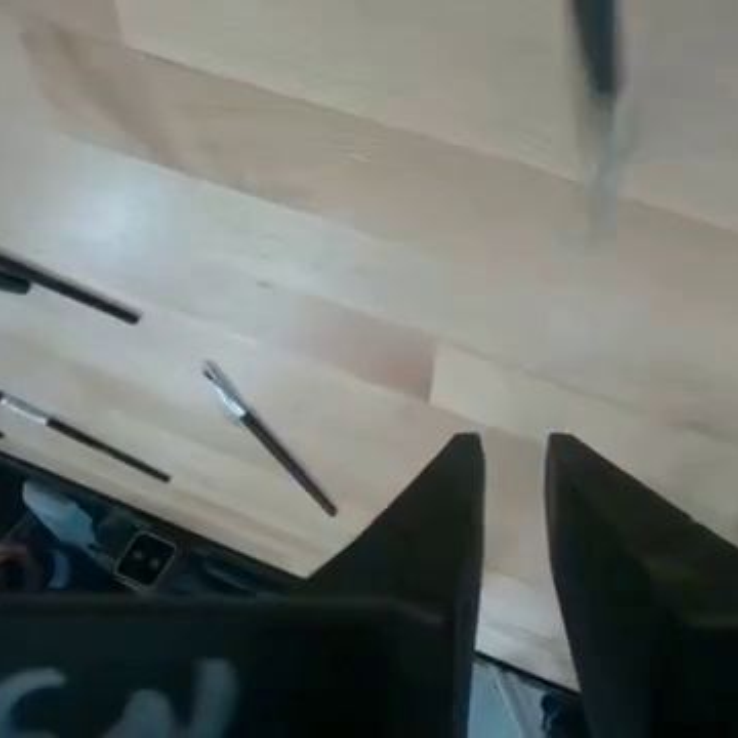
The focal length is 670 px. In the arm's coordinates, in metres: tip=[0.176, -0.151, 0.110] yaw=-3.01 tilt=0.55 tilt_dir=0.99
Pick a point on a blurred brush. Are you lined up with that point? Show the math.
Blurred brush: at (595, 93)
Where the gripper would land: (642, 164)
Gap right in the image ≈ -0.016 m
Gap up in the image ≈ 0.018 m
Image right, in the arm's axes = (cos(yaw), sin(yaw)) = (cos(-3.01), sin(-3.01)) = (-0.991, -0.131)
Image up, in the arm's axes = (-sin(yaw), cos(yaw)) = (0.131, -0.991)
Move = gap right · image right + gap up · image up = -0.016 · (-0.991, -0.131) + 0.018 · (0.131, -0.991) = (0.018, -0.016) m
Target = tip + move = (0.176, -0.151) + (0.018, -0.016) = (0.194, -0.167) m
Length of the move = √(0.018² + (-0.016)²) = 0.024 m
Lined up (within 0.02 m)? 0.024 ≥ 0.02, so no
